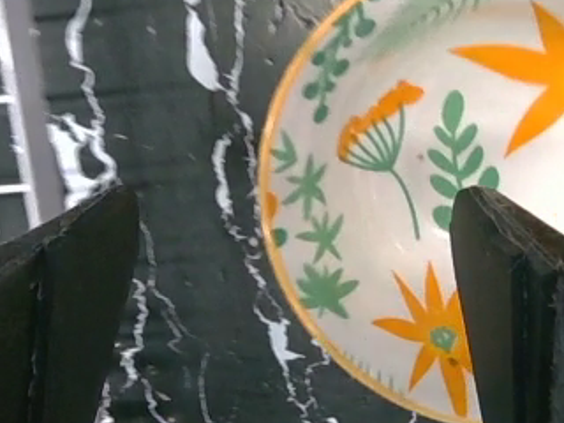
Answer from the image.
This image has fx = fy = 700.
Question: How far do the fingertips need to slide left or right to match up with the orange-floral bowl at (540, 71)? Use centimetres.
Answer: right 7.0

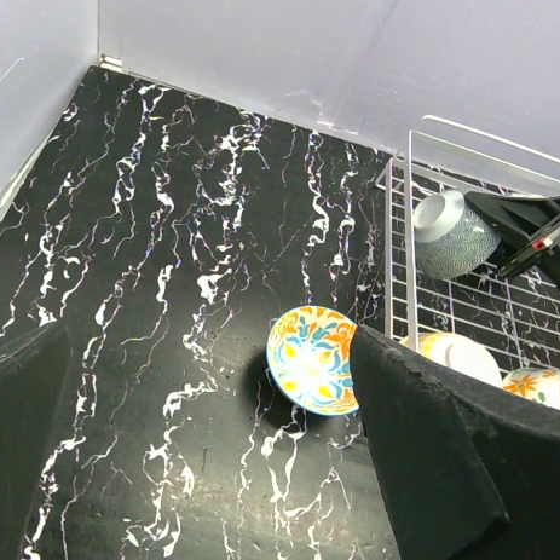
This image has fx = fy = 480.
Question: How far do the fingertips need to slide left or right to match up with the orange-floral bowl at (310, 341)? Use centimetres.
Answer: right 10.9

